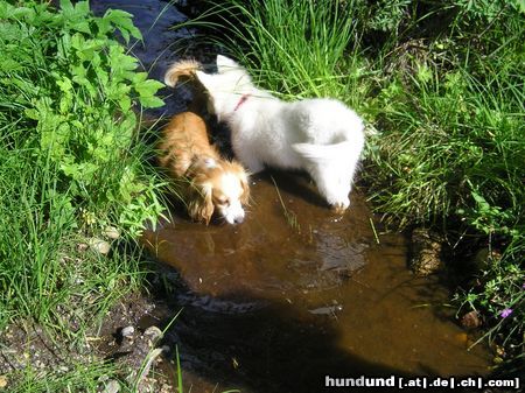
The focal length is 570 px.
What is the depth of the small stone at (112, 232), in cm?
308.6
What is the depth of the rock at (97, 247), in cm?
297.7
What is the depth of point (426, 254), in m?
3.434
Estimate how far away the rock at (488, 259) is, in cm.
325.2
